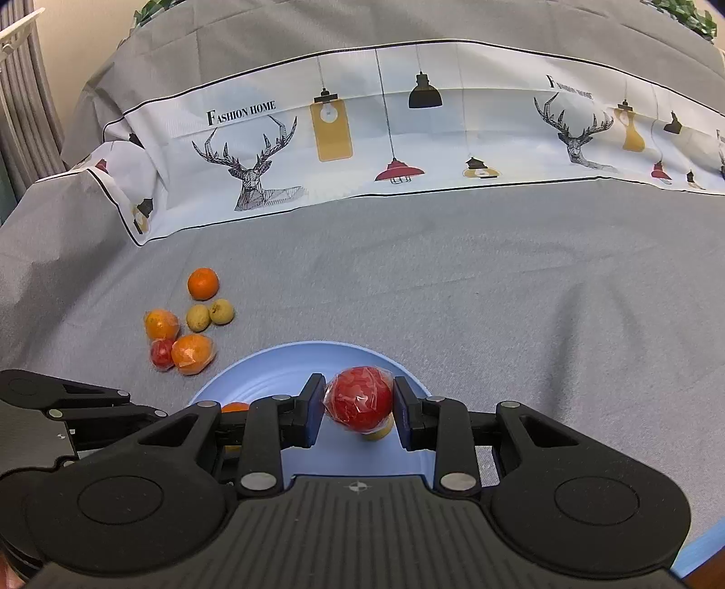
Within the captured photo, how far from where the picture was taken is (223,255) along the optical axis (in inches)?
16.66

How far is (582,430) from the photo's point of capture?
0.643 feet

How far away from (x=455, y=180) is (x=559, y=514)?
52.3 centimetres

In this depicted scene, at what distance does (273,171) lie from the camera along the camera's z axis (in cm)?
55.7

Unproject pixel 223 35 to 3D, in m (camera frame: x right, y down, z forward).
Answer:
(-0.245, -0.482, 0.429)

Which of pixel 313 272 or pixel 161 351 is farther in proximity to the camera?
pixel 313 272

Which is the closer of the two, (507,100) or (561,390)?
(561,390)

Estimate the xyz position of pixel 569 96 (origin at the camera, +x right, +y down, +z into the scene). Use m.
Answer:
(0.384, -0.380, 0.446)

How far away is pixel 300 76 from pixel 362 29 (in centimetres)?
13.6

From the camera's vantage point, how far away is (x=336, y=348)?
262mm

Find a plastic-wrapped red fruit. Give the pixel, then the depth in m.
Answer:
(360,398), 0.131 m

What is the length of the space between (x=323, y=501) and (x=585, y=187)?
59.7 centimetres

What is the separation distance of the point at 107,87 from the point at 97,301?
468 mm

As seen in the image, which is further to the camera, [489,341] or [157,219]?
[157,219]

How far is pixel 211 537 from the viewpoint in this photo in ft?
0.13

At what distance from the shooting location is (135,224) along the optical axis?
0.48m

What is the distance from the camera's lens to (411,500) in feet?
0.17

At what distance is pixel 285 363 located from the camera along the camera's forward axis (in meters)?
0.27
